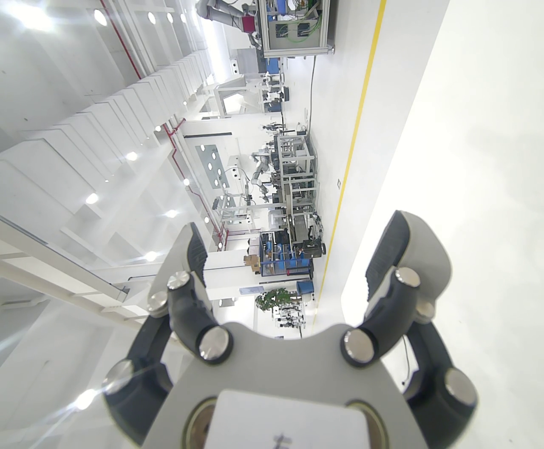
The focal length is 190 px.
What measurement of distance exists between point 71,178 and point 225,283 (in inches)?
155.33

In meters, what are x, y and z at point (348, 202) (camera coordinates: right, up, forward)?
(0.822, 0.100, 2.581)

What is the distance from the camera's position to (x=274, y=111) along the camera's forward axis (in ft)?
19.630

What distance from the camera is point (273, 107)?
594.6cm

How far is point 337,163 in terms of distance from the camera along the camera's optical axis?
2.859 meters

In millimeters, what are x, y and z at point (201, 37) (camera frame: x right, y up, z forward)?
(-2510, 4974, 5457)

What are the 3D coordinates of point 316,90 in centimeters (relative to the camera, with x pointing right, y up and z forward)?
(52.0, 218.2, 344.4)

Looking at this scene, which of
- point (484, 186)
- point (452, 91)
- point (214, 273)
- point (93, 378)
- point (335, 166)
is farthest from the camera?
point (214, 273)

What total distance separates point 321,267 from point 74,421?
514.1 cm

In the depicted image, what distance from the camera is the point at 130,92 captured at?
343.4 centimetres

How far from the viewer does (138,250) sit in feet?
15.456

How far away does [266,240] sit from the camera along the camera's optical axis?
5639 mm

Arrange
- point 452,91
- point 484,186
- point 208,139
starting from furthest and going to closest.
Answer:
point 208,139, point 452,91, point 484,186

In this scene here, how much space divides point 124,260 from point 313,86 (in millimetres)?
5709

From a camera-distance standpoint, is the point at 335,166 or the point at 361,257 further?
the point at 335,166

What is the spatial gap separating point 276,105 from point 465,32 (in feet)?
21.355

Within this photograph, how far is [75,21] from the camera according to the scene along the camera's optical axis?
9.765ft

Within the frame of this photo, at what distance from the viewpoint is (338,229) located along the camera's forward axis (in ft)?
10.218

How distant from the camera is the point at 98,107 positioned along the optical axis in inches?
115.84

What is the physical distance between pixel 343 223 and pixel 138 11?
5837 millimetres

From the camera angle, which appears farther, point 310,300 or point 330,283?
point 310,300

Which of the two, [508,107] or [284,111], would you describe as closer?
[508,107]

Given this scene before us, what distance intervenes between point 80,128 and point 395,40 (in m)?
4.016
